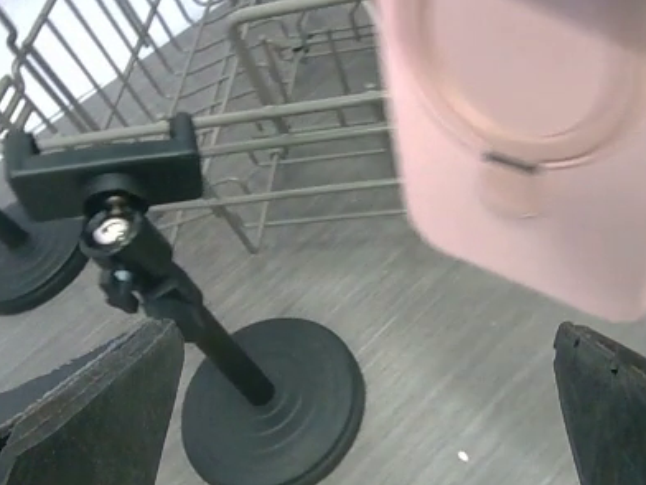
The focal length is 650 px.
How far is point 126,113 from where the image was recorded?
2.040ft

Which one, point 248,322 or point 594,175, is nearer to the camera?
point 594,175

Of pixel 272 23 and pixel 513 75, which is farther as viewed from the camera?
pixel 272 23

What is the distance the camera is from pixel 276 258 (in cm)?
46.0

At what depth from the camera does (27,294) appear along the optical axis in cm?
49.6

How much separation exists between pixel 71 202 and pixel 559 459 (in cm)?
26.1

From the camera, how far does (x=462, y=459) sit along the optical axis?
0.336 metres

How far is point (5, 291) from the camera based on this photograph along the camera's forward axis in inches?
19.76

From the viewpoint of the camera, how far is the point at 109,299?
254mm

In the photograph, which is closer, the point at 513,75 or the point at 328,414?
the point at 513,75

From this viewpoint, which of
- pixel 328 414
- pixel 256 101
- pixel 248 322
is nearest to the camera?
pixel 328 414

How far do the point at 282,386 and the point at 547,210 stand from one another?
0.832 feet

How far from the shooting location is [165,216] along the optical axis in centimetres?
51.3

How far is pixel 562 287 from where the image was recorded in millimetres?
169

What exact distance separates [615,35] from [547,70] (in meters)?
0.016

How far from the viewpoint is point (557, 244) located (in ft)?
0.516

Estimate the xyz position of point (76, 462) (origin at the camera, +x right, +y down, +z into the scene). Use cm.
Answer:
(-3.8, 3.4, 10.2)

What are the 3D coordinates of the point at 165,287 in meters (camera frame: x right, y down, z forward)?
(-0.063, 0.018, 0.268)

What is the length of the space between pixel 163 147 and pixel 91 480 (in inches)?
6.94

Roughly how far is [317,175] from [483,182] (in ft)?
1.109

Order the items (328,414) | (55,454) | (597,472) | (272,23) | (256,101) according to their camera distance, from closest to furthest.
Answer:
(55,454) → (597,472) → (328,414) → (256,101) → (272,23)

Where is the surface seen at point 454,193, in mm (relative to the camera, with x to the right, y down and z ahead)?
(35, -13, 172)

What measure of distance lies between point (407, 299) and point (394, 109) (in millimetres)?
251
